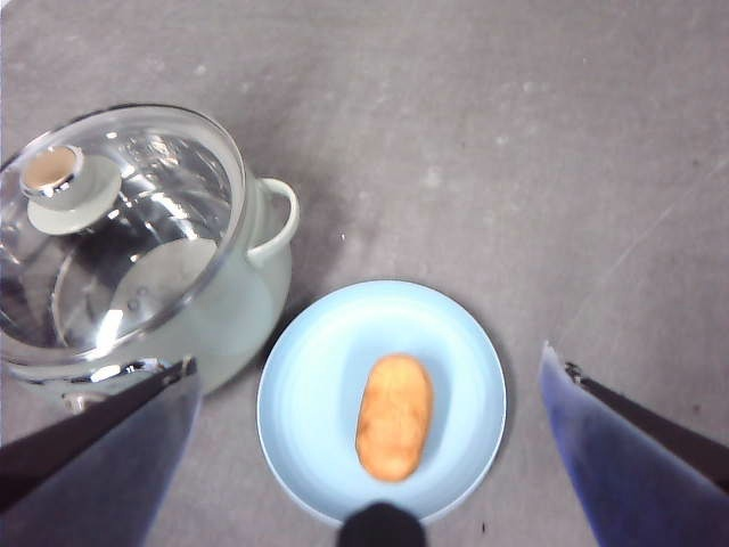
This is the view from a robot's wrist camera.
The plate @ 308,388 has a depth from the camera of 441 mm.
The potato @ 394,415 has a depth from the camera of 368 mm.
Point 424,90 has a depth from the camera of 610 mm.
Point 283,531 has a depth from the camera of 393 mm.
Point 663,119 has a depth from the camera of 536 mm.
